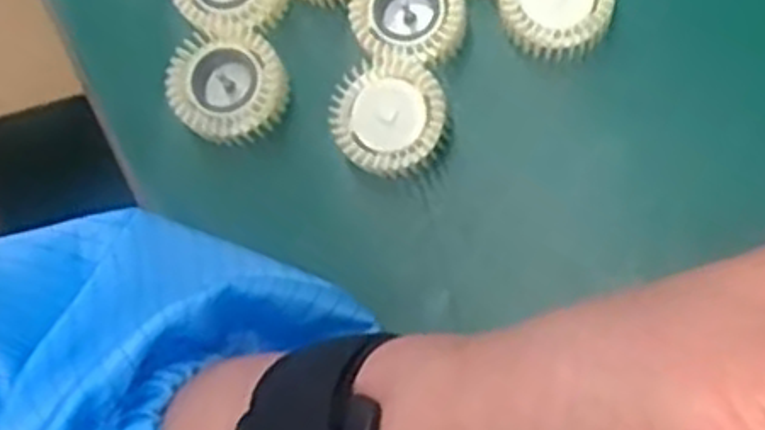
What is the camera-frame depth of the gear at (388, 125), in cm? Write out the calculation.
Opposite edges: (392, 58), (392, 178)
Real size across the line of sight ≈ 3.3 cm
Size in pixels = 178 - 58 = 120 px
Focal length ≈ 1000 px
Depth = focal length · real size / size in pixels = 1000 · 3.3 / 120 = 27.5 cm
